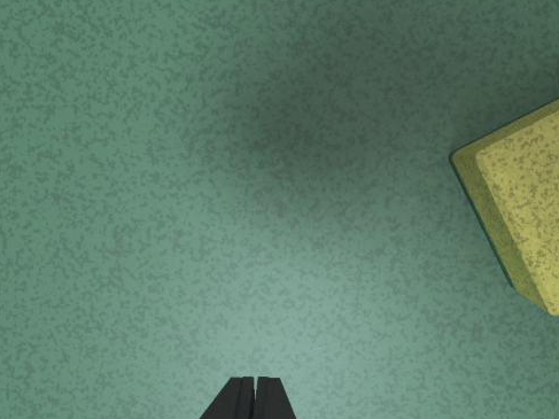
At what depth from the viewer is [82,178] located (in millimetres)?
217

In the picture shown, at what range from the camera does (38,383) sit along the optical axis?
0.229 meters

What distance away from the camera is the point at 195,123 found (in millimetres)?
210

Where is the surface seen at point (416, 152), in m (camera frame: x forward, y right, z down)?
(0.204, 0.058, -0.024)

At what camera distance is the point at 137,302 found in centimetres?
22.1

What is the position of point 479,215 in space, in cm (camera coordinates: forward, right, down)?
(20.0, 8.3, 0.2)

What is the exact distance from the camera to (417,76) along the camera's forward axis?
0.201 meters

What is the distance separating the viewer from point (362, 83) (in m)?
0.203

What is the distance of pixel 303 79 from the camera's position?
0.205 metres

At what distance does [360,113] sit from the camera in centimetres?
20.4

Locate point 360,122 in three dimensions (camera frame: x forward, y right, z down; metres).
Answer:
(0.205, 0.034, -0.037)

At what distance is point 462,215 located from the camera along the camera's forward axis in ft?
0.674
